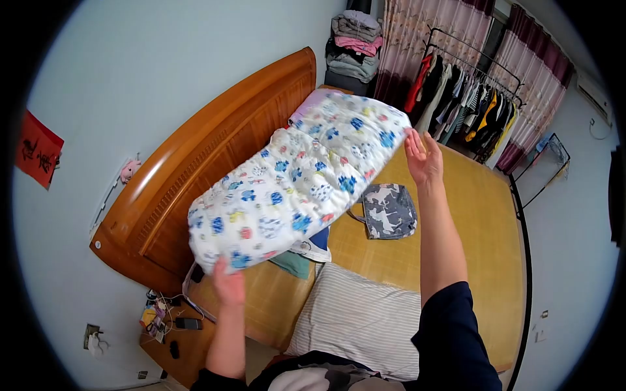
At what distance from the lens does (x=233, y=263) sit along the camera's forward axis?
32.7cm

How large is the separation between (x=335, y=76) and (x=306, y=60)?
2.602 feet

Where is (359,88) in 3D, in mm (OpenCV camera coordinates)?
(459, -1217, 1993)

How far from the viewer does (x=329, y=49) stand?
163.7 cm

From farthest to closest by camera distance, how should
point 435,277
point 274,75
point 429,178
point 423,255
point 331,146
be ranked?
point 274,75 → point 331,146 → point 429,178 → point 423,255 → point 435,277

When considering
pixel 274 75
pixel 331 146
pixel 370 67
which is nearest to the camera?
pixel 331 146

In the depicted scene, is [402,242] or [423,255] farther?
[402,242]

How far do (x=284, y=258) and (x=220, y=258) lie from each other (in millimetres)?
529

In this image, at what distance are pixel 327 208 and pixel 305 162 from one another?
0.134 m

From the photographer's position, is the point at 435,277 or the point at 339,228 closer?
the point at 435,277

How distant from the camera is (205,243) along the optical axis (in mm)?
311

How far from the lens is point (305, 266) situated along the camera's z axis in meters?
0.829

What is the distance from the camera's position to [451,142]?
1.919 metres

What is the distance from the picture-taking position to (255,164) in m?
0.511

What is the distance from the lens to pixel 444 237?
0.983ft

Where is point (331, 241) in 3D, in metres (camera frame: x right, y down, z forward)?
(0.060, 0.209, 0.919)

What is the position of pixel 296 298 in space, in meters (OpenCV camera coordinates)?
(-0.095, 0.429, 0.764)

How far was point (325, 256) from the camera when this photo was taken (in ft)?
2.812

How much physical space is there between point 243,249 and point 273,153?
289 mm

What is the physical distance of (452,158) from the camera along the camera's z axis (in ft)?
4.177

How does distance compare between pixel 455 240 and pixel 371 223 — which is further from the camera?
pixel 371 223

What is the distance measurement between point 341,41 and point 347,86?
55.2 centimetres

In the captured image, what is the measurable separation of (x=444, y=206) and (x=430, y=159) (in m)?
0.100
